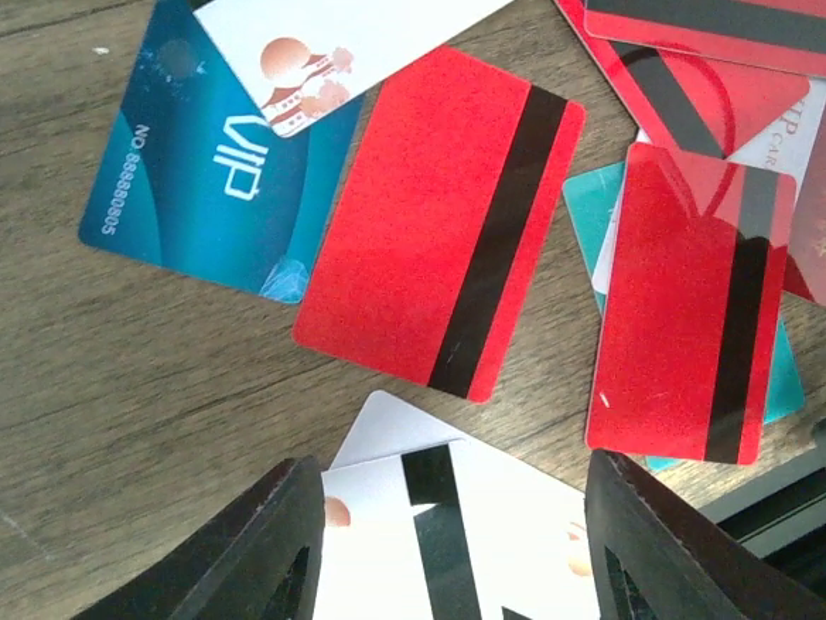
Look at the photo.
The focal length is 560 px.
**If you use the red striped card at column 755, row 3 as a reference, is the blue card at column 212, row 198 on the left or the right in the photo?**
Left.

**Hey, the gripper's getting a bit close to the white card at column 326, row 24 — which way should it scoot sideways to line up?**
Left.

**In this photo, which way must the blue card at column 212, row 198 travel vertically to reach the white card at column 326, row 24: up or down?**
Up.

